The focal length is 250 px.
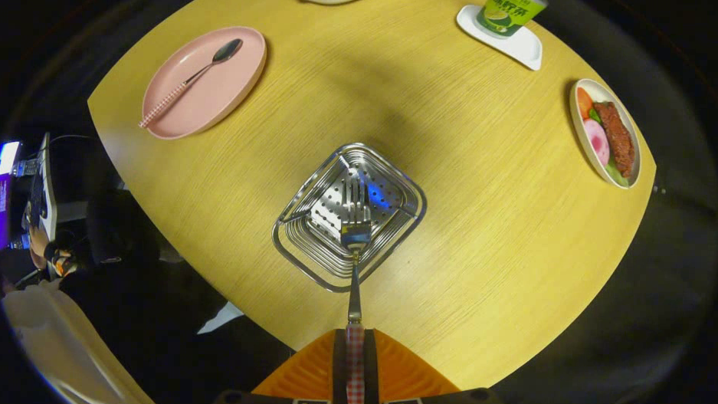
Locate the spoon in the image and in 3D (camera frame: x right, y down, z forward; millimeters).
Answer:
[191,80], at (-239, -217, 262)

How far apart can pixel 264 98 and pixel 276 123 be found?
0.05 metres

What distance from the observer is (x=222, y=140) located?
27.2 cm

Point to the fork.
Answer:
(355, 246)

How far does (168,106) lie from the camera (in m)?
0.26

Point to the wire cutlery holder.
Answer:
[391,183]

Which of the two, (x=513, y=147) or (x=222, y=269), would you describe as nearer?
(x=513, y=147)

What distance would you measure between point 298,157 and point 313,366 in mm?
233

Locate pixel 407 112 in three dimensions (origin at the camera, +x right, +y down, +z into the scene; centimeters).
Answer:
(5.2, -11.5, 25.9)

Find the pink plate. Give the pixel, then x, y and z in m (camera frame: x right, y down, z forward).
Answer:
(225,87), at (-0.169, -0.177, 0.261)

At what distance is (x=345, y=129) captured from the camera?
0.866ft

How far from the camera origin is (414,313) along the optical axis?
0.878 ft

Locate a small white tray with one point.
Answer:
(519, 46)

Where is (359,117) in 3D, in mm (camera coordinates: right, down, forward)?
(0, -107, 263)

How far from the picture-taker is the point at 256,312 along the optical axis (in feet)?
0.91

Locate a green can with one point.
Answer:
[511, 4]

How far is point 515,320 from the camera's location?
0.852 feet

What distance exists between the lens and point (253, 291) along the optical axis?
276 mm

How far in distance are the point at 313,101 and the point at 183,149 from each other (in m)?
0.19

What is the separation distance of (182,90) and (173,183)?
0.16m

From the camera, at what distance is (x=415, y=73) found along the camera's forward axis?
25.7 cm
